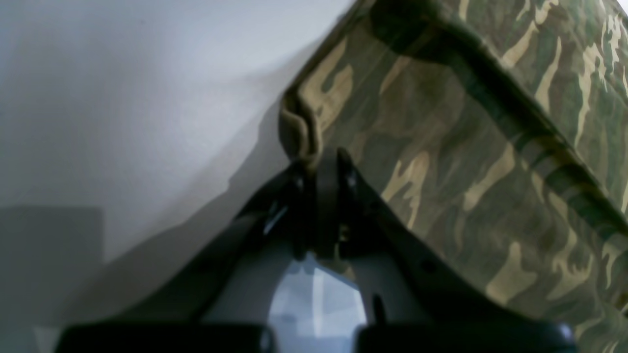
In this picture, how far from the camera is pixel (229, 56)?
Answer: roughly 12.1 centimetres
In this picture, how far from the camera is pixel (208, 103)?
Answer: roughly 11.5 centimetres
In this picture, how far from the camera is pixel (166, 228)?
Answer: roughly 10.4 centimetres
